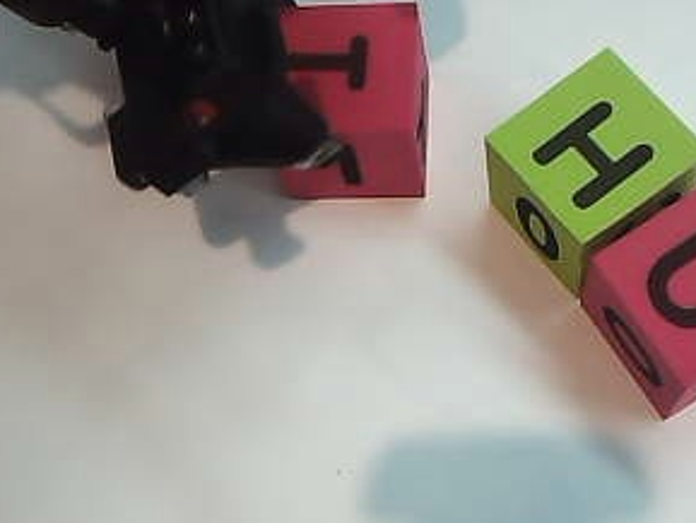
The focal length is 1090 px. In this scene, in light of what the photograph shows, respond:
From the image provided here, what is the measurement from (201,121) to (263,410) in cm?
12.5

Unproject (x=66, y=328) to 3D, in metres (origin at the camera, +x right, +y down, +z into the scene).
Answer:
(-0.104, 0.025, 0.413)

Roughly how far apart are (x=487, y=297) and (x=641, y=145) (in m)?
0.078

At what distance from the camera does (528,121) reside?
358 mm

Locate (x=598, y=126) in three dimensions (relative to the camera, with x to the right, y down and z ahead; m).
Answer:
(0.081, -0.043, 0.353)

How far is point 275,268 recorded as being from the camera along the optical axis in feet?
1.338

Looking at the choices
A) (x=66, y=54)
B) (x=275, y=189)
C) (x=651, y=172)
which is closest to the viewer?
(x=651, y=172)

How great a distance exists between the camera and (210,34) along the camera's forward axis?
29.0cm

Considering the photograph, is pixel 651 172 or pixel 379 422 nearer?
pixel 651 172

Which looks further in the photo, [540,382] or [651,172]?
[540,382]

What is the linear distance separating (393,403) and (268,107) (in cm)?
11.8

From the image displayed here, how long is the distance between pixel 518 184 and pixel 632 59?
9.3 centimetres

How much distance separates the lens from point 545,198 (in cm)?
34.7

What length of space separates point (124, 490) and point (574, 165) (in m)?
0.191

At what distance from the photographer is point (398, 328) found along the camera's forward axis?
0.391 metres

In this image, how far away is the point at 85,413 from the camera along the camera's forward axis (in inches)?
15.72

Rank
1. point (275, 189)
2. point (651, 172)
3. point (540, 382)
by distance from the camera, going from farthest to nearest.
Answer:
point (275, 189), point (540, 382), point (651, 172)

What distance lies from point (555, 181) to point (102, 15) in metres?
0.144

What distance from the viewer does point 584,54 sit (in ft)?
1.376

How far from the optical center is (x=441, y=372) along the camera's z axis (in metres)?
0.382

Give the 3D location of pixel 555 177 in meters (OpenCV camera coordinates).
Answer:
(0.066, -0.027, 0.349)

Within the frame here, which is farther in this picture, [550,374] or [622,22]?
[622,22]

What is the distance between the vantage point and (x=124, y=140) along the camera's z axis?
0.297m
